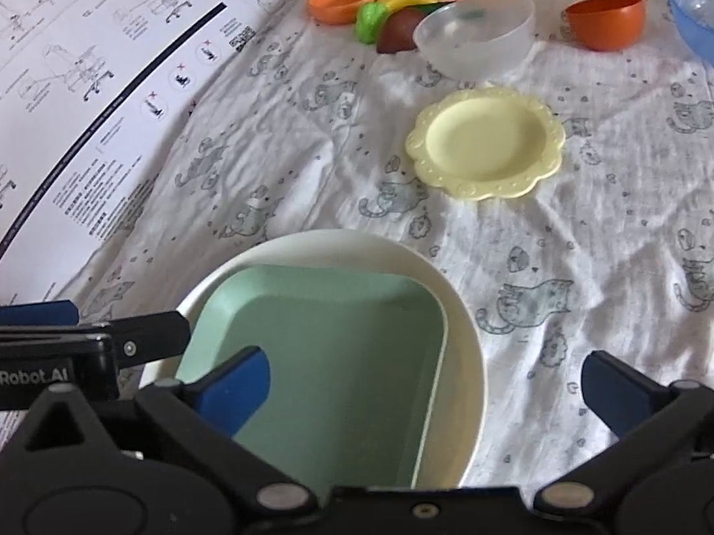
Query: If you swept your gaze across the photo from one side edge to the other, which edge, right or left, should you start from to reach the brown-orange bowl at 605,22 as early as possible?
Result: right
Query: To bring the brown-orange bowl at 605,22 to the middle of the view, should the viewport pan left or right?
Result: right
